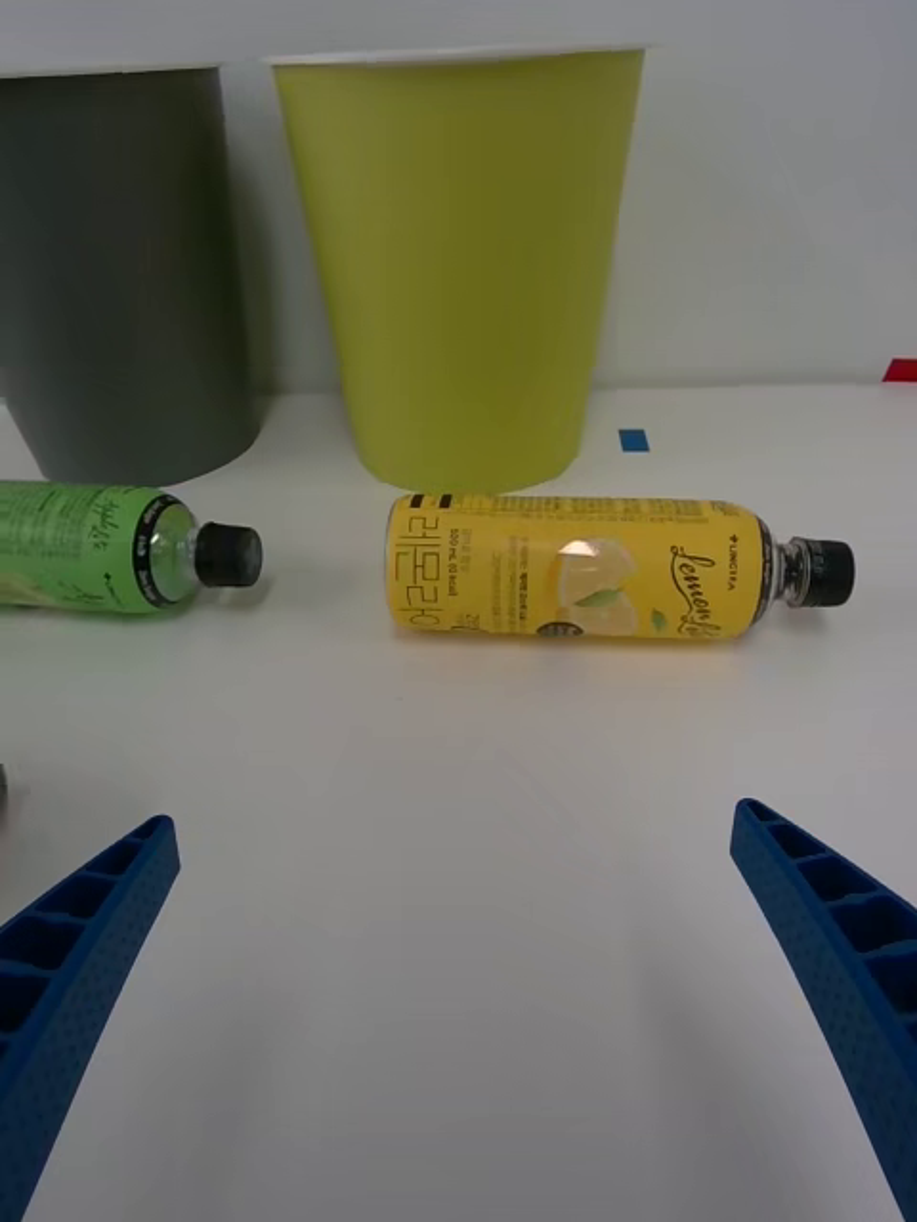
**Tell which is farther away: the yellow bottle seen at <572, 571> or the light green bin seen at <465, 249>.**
light green bin

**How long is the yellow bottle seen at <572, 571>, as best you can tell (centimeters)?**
20.7

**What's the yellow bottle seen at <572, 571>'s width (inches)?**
2.5

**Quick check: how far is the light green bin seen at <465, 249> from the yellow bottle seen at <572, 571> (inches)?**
7.1

